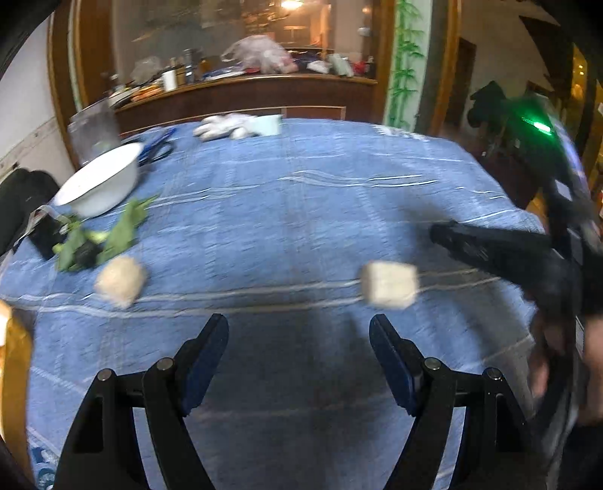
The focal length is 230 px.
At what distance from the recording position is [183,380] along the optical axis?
2.48 inches

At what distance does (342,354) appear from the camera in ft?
0.413

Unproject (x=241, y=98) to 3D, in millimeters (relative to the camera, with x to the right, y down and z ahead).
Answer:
(-167, -456, 551)

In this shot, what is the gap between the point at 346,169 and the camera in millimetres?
262

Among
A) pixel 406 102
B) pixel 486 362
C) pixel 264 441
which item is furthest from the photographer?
pixel 406 102

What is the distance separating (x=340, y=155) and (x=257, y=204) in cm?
14.6

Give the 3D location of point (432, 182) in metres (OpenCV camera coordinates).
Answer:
(0.170, -0.094, 0.253)

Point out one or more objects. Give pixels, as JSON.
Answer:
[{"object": "clear container", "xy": [92, 130]}, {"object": "tilted white bowl", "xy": [100, 181]}, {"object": "dark fruit", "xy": [87, 253]}]

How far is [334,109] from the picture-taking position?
0.609 m

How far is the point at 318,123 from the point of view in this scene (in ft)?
1.182

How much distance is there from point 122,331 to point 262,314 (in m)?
0.105

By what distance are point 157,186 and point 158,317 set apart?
0.186m

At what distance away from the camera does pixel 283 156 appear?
278mm

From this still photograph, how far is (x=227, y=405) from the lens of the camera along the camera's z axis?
103mm

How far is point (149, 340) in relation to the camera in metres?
0.122

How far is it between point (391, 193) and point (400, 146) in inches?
5.28

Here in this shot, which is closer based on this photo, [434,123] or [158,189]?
[158,189]

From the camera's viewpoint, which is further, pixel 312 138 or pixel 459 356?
pixel 312 138
